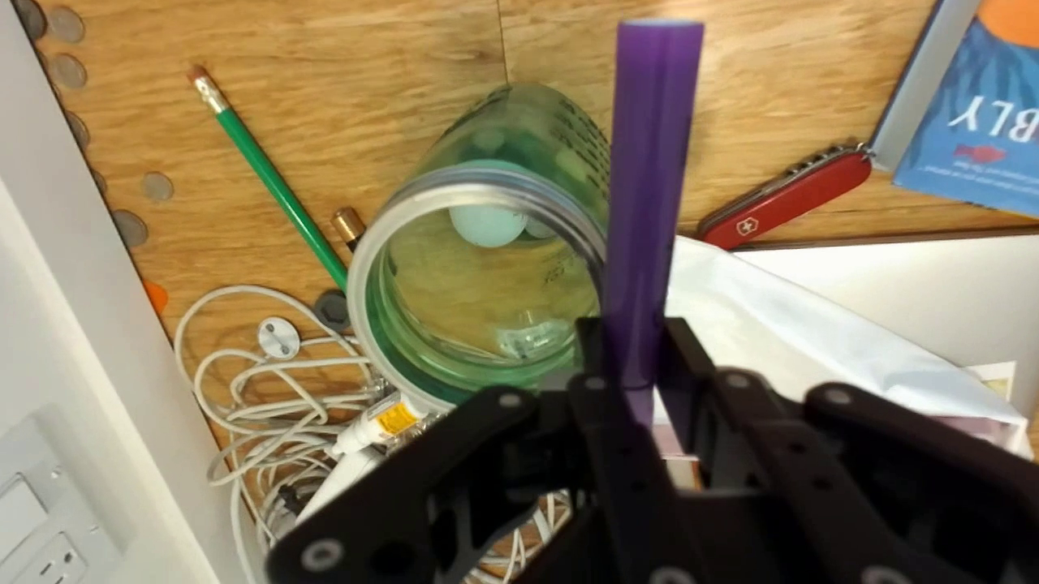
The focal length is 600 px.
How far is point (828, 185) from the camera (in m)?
0.30
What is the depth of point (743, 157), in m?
0.32
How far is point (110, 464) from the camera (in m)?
0.37
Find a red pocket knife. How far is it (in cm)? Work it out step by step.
Pixel: (831, 173)
Opposite edges: (774, 178), (793, 217)
Span in pixels = sqrt((793 - 774)**2 + (217 - 178)**2) = 43 px
True span ~ 2.3 cm
Depth = focal length * true span / span in pixels = 600 * 2.3 / 43 = 32.1 cm
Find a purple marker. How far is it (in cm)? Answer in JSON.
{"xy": [658, 43], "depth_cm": 11.6}
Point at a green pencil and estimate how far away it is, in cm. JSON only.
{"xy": [200, 78], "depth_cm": 32.1}
